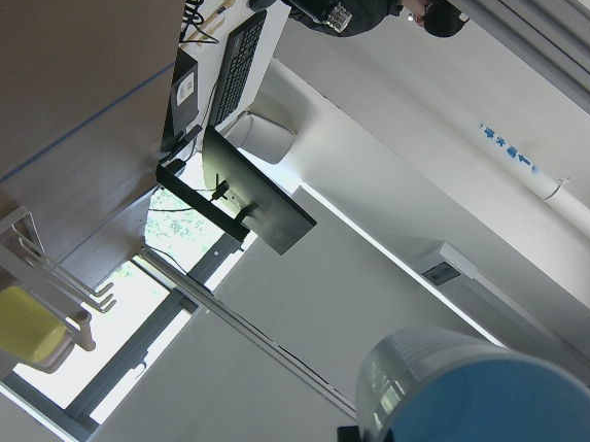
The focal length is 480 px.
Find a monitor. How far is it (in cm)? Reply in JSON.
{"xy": [262, 205], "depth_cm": 114.0}
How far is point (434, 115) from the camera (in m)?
2.561
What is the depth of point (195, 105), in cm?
108.9
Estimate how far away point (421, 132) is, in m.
2.502
